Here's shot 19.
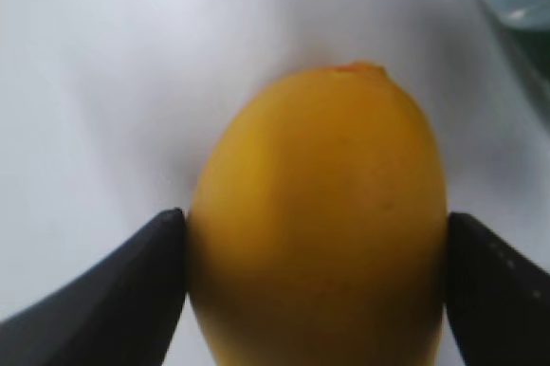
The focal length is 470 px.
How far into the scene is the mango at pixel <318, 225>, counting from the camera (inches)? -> about 3.7 inches
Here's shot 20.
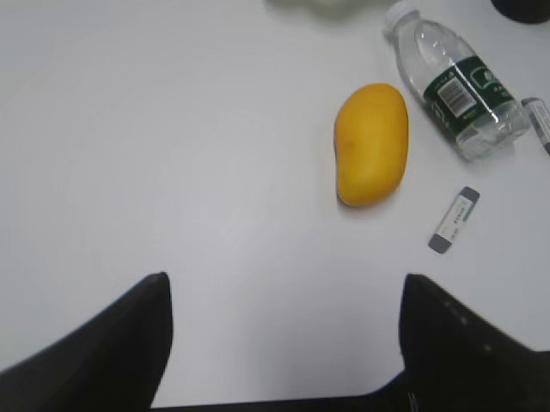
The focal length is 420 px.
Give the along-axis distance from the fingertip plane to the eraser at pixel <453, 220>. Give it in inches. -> about 9.5 inches
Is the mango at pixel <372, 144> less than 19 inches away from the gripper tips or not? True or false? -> true
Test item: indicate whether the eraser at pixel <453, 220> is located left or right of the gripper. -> right
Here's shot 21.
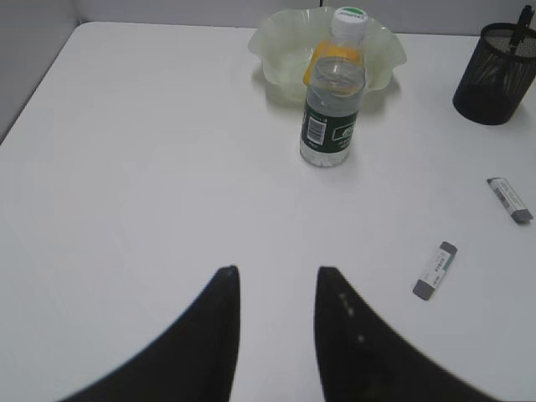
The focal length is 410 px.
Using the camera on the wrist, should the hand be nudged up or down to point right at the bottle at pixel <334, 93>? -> up
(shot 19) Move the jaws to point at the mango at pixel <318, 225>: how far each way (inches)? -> right: 0.0 inches; up: 0.9 inches
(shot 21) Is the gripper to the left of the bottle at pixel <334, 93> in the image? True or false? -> true
